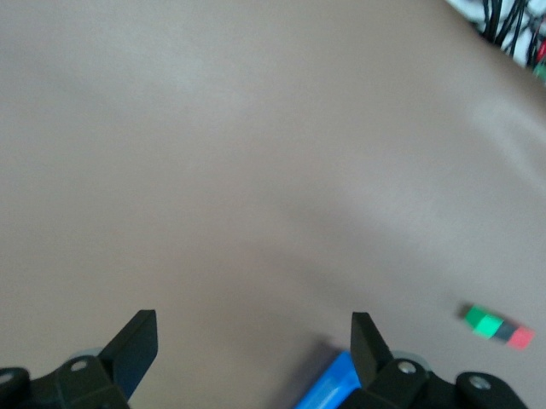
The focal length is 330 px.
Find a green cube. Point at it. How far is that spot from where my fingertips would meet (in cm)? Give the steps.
Where the fingertips would meet: pixel (254, 332), depth ≈ 16.4 cm
Green cube: pixel (484, 323), depth ≈ 56.9 cm
Ahead = object depth - fingertip depth = 56.9 - 16.4 = 40.5 cm
Right of the fingertips ≈ 37.2 cm
Down from the fingertips ≈ 13.8 cm
Straight-line distance = sqrt(ahead^2 + right^2 + down^2) = sqrt(40.5^2 + 37.2^2 + 13.8^2) = 56.7 cm
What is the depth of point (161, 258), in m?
0.53
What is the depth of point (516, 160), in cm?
53.3
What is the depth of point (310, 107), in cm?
49.3
